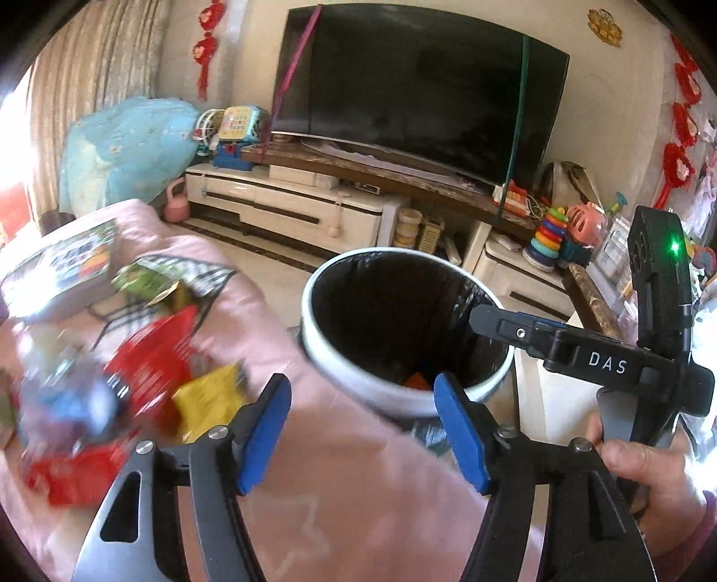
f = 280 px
Work out how far the white-rimmed trash bin is from the camera's viewpoint. Use inches.
7.6

What's the depth of the TV @ 412,90 in this frame in inches?
32.6

At which pixel can you see a low white cabinet, and how far away, in inches?
287,206, 42.4 inches

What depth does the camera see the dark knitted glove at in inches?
Dark knitted glove not found.

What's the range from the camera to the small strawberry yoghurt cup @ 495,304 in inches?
Small strawberry yoghurt cup not found.

